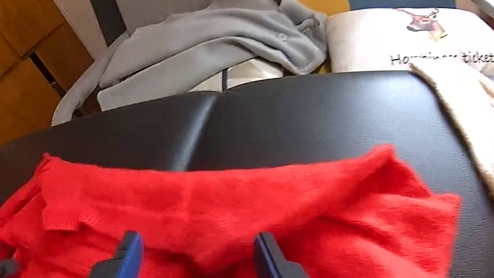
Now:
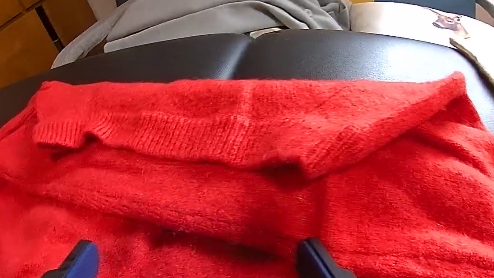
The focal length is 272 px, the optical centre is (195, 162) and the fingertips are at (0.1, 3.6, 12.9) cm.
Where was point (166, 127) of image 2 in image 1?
[133, 219]
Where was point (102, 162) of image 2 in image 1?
[95, 244]
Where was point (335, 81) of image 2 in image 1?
[257, 170]
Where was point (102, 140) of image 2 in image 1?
[92, 228]
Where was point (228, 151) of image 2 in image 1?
[173, 242]
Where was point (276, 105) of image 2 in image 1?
[208, 201]
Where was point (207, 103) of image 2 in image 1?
[159, 198]
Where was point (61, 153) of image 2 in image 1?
[65, 232]
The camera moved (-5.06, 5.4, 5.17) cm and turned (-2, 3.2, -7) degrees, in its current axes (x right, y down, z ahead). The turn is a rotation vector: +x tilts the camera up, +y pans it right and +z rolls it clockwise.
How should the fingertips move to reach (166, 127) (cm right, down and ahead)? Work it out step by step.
In image 1: (133, 219)
Lens distortion: small
With the camera's turn undone = (133, 219) rotated by (2, -3.2, 7) degrees = (111, 201)
Shift in y = 201 - 127 = 74 px
Pixels from centre = 201 - 162 = 39 px
Depth = (focal length * move down - pixels from centre * move ahead) / shift = (272 * 5.4 - 39 * 5.17) / 74 = (1468.8 - 201.63) / 74 = 1267.17 / 74 = 17.1 cm
Right of the camera = (x - centre x) * depth / focal length = (166 - 195) * 17.1 / 272 = -1.8 cm
Down from the camera = (y - centre y) * depth / focal length = (127 - 162) * 17.1 / 272 = -2.2 cm
From the fingertips = (right, down, depth) - fingertips = (-1.8, -2.2, 17.1) - (0.1, 3.6, 12.9) = (-1.9, -5.8, 4.2) cm
Between the fingers? no
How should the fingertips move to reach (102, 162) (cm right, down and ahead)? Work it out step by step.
In image 1: (95, 244)
Lens distortion: too large to triangulate
Depth ≈ 17.5 cm
Right of the camera ≈ -6.3 cm
Down from the camera ≈ 0.0 cm
From the fingertips = (right, down, depth) - fingertips = (-6.3, 0.0, 17.5) - (0.1, 3.6, 12.9) = (-6.4, -3.6, 4.6) cm
Between the fingers? no
